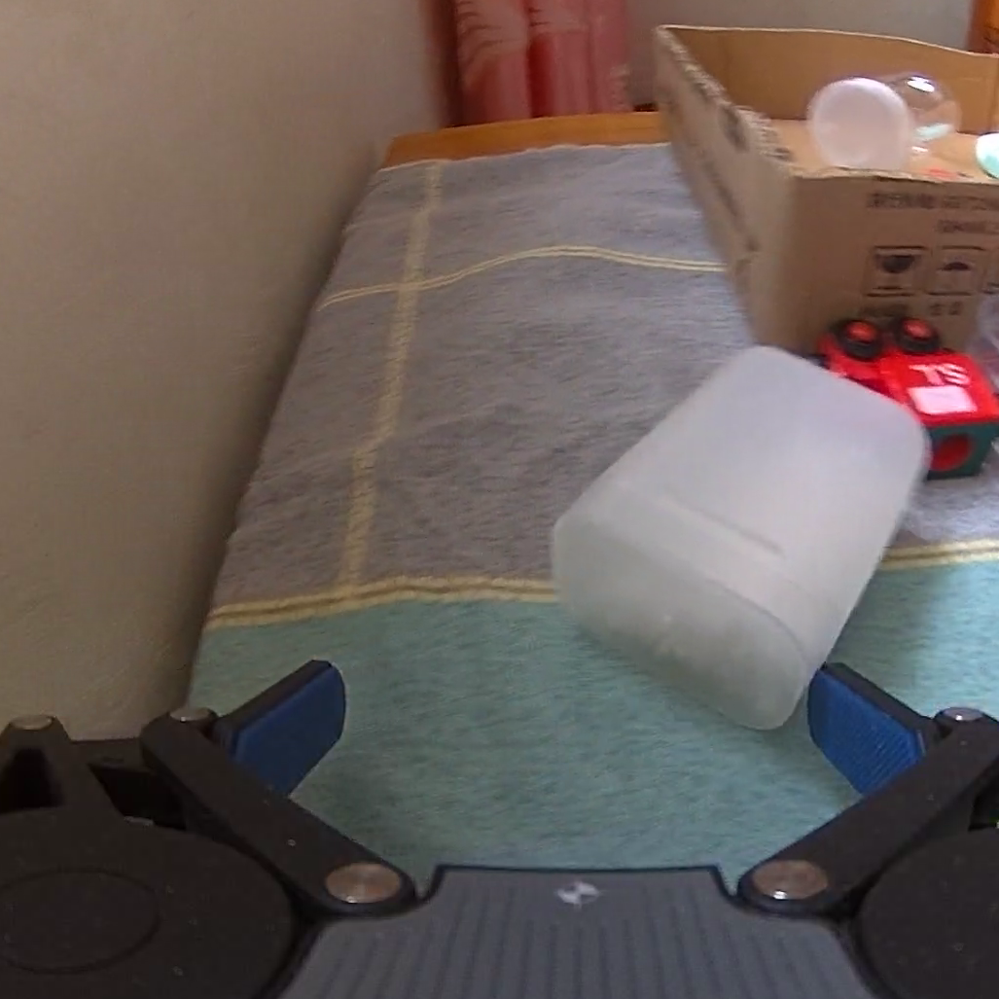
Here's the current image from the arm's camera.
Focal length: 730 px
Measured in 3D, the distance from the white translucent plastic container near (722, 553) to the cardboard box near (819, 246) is 11 centimetres.
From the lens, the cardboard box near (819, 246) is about 20 centimetres away.
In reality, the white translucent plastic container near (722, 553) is 6 centimetres wide.
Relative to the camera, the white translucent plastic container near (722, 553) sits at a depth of 14 centimetres.
